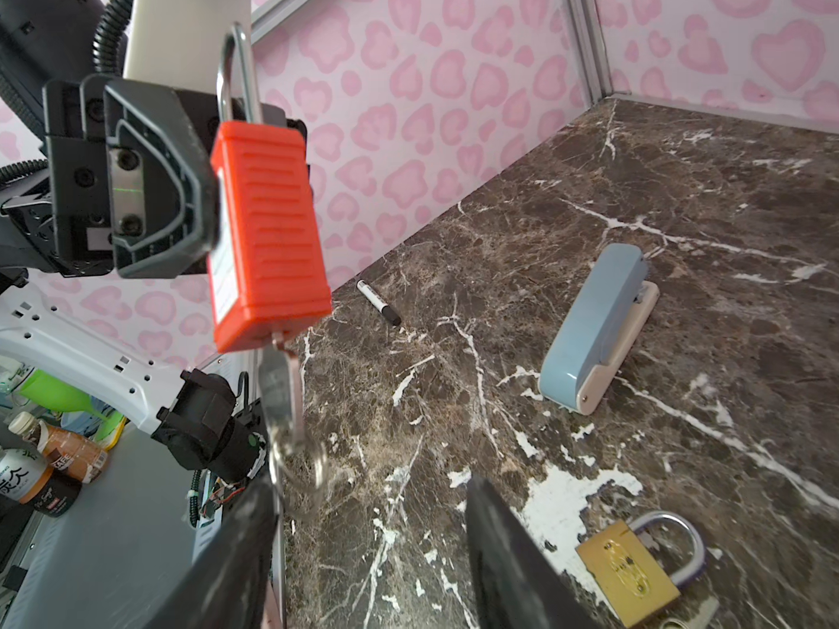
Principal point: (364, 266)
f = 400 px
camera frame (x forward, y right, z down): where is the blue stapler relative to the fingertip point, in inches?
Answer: (9.9, 8.6, -1.2)
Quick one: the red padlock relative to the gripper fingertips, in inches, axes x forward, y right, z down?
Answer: (-0.3, -0.8, -2.1)
